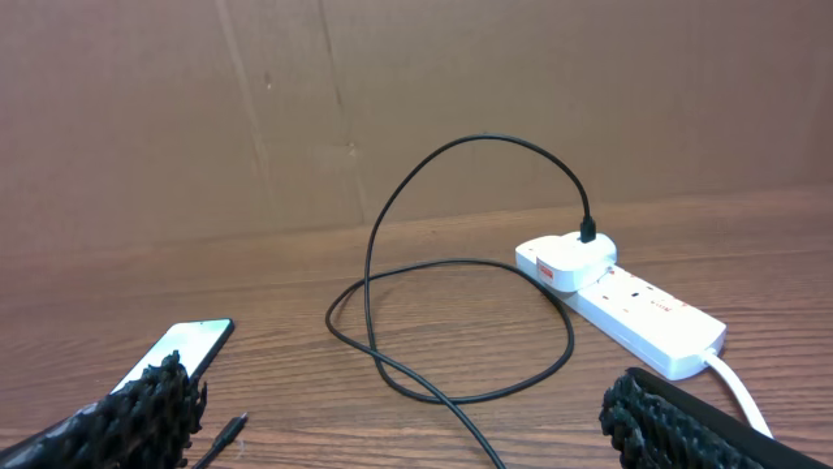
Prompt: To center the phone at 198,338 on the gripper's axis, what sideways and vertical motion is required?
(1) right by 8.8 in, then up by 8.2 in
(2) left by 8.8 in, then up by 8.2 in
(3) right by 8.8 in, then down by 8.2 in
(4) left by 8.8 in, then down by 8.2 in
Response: 4

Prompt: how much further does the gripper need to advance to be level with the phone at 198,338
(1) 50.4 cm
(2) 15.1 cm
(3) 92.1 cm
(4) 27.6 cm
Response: 4

